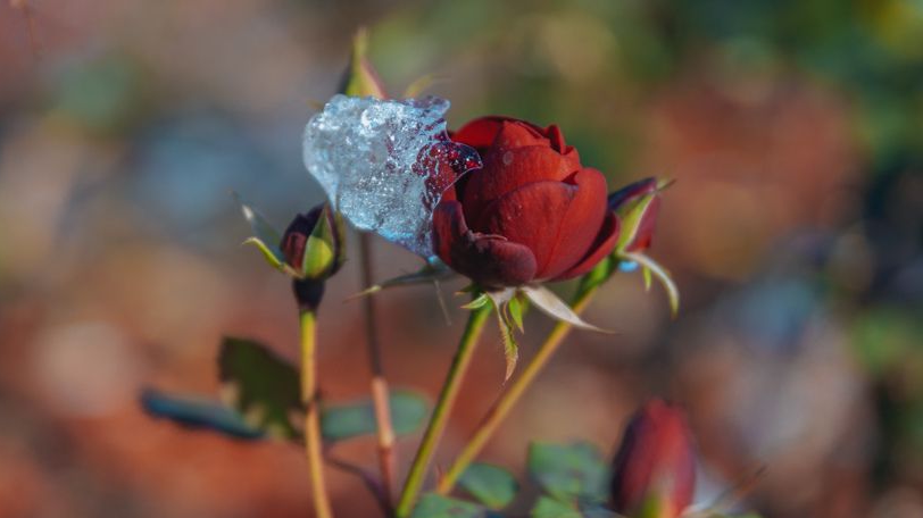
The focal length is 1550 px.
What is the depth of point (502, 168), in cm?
37.5
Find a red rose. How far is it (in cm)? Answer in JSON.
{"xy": [523, 209], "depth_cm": 37.0}
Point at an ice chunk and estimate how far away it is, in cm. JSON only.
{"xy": [385, 164], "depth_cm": 38.6}
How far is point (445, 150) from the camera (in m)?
0.382
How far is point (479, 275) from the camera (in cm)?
38.0
